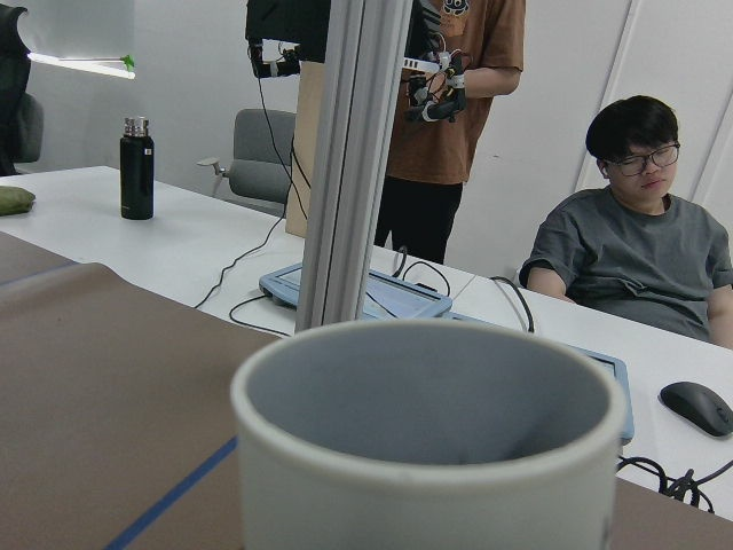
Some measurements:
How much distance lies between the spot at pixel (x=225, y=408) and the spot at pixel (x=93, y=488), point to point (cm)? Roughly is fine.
13
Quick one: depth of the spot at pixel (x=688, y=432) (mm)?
744
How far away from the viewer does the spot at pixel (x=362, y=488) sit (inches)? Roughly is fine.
3
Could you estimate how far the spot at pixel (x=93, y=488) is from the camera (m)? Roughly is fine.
0.38
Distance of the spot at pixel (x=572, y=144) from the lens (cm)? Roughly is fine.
217
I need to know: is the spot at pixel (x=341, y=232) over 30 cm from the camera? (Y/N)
Y
